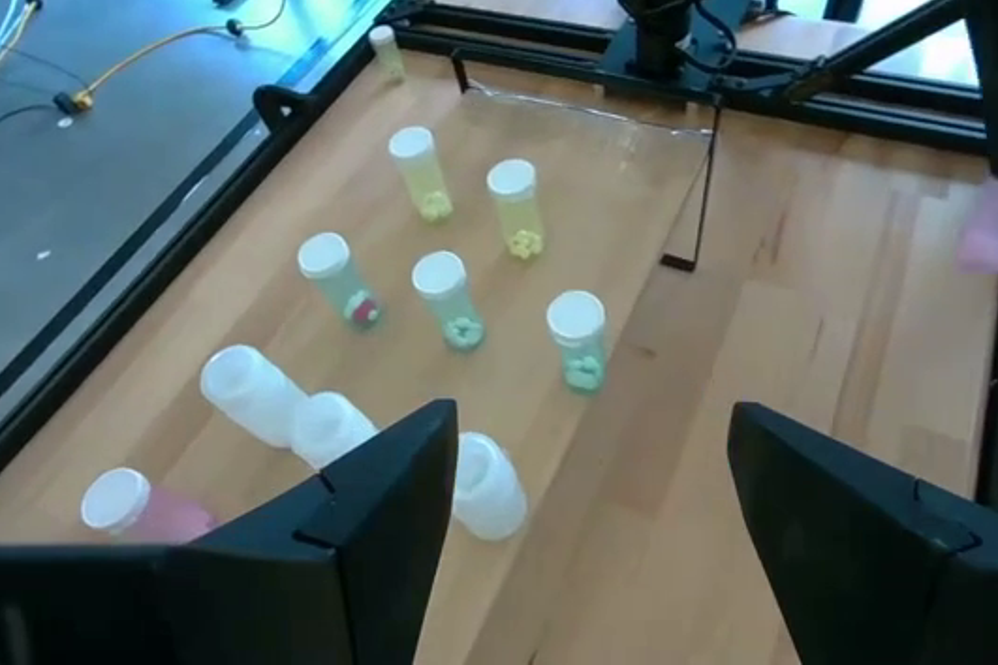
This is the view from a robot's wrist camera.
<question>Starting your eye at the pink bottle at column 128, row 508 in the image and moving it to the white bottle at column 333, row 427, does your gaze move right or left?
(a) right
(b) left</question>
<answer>a</answer>
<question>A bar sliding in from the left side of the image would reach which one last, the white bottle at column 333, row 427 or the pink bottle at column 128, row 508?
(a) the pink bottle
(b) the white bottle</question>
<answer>b</answer>
